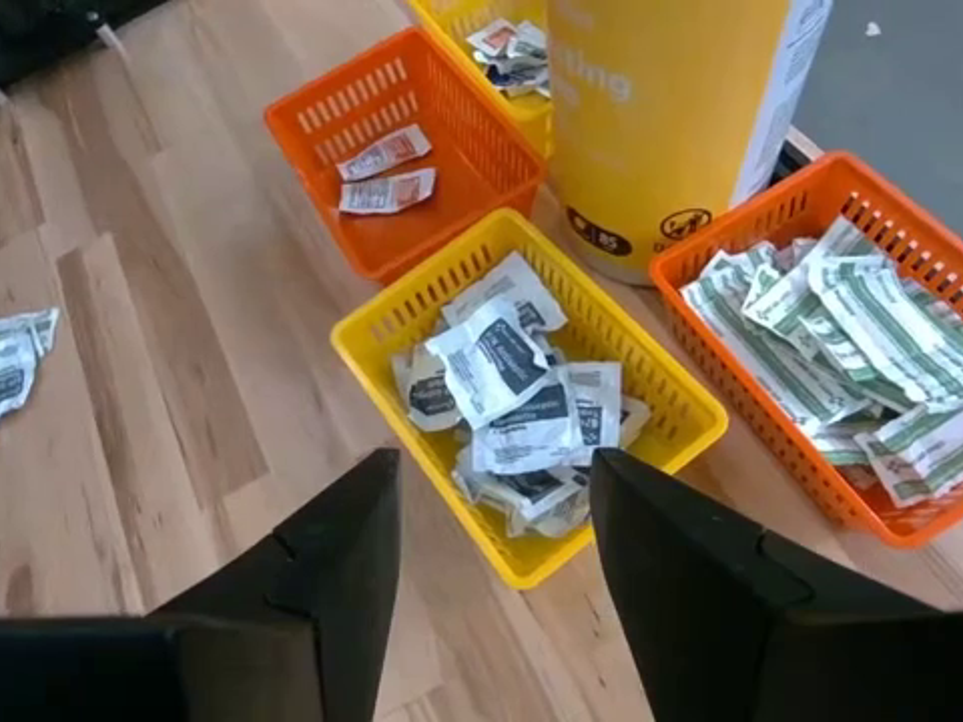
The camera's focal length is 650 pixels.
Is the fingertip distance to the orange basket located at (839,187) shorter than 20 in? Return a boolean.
true
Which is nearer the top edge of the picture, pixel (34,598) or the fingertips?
the fingertips
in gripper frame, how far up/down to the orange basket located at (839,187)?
1.0 in up
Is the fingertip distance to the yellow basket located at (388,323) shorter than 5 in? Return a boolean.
false
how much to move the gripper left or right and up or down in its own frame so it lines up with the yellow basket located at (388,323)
1.5 in to the left, 1.7 in down
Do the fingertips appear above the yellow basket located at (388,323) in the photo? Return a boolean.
false
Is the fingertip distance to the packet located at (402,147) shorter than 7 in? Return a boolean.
false
